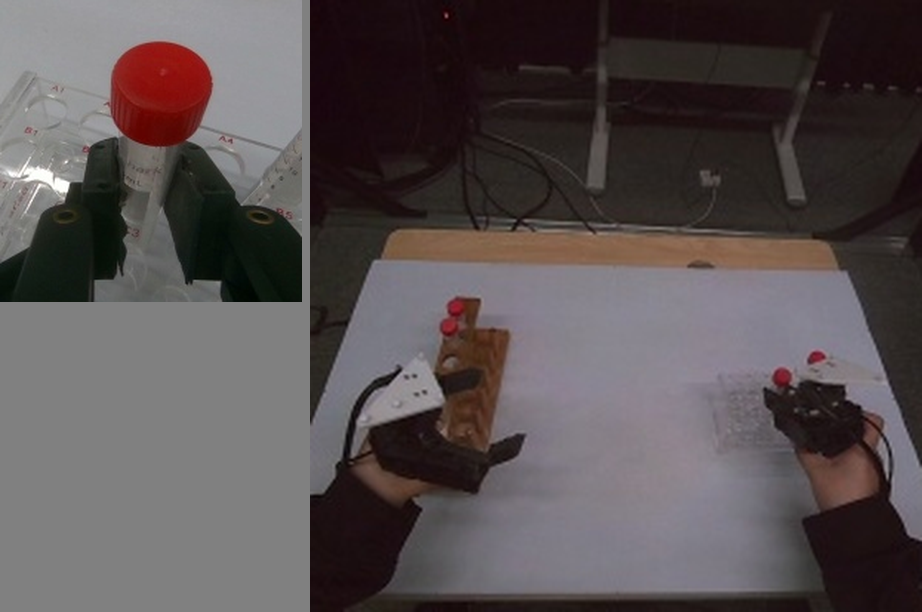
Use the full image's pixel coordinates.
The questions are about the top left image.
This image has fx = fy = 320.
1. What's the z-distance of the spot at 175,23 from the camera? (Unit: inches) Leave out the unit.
10.9
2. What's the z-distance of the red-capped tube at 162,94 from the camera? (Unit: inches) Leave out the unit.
2.2
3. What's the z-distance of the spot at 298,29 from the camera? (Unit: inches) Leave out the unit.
11.4
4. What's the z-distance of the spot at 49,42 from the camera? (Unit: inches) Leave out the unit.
9.8
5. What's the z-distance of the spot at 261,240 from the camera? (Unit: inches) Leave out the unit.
2.6
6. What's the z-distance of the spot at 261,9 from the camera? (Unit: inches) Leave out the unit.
11.8
